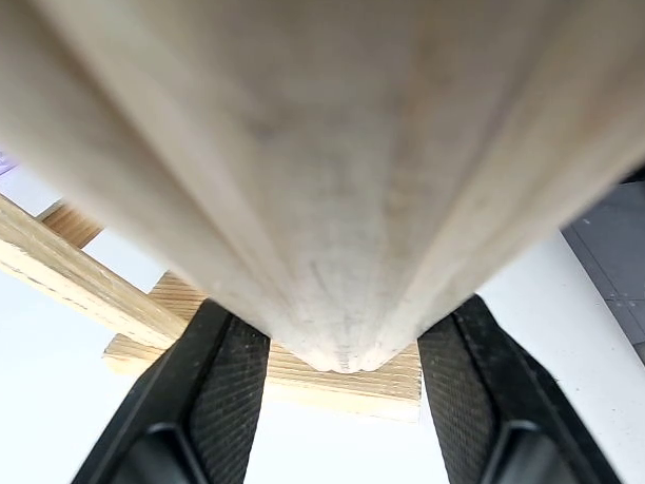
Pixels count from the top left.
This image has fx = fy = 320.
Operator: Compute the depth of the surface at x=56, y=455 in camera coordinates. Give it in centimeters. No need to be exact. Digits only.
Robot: 23
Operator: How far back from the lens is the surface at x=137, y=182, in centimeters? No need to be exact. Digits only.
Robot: 4
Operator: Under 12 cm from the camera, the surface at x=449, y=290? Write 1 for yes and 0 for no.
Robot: 1
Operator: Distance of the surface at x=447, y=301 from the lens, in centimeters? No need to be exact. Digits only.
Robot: 6
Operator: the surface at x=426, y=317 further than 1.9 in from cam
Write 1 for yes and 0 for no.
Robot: 1
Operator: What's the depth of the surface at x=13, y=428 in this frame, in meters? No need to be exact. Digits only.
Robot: 0.25
